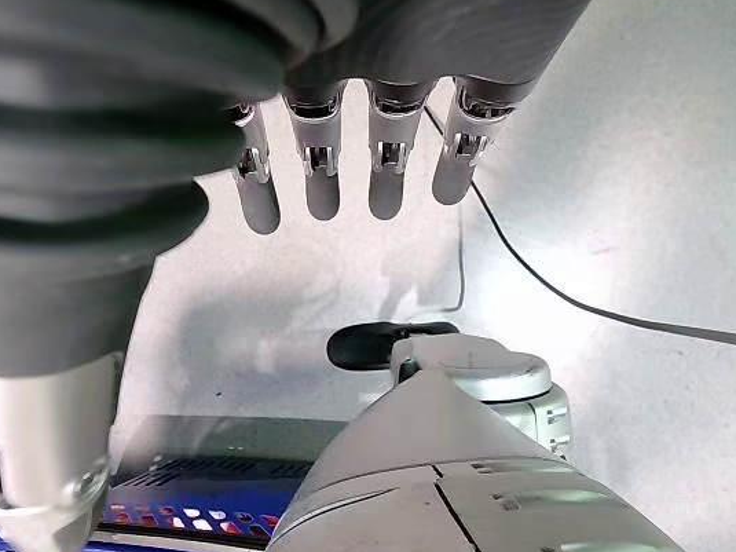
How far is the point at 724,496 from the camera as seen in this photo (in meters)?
0.61

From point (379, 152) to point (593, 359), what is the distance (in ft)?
1.93

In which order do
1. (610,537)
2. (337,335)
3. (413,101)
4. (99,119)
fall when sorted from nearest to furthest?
1. (99,119)
2. (610,537)
3. (413,101)
4. (337,335)

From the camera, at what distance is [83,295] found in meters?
0.06

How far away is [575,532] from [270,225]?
152 mm

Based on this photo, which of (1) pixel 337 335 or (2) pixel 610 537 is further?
(1) pixel 337 335

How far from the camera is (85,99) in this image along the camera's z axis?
0.150 ft

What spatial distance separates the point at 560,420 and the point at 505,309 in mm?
385

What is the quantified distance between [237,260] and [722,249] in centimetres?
69.1

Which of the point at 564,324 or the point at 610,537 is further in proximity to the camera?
the point at 564,324

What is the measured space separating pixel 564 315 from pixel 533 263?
0.286ft

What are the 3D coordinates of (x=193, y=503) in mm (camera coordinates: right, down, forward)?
(-173, 224, 411)

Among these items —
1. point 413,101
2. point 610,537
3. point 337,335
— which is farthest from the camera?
point 337,335

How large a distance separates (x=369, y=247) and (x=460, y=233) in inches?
5.33

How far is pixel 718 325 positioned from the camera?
2.058ft

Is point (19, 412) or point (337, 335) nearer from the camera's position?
point (19, 412)

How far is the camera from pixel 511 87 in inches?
4.53

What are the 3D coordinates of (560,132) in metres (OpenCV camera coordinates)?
(0.270, -0.200, 0.660)

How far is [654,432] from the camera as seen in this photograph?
2.043 ft

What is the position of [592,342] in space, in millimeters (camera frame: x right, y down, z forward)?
(317, 95, 638)

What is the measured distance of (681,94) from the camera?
2.132 ft

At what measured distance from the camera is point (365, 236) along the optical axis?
2.227ft

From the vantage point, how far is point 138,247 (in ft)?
0.19
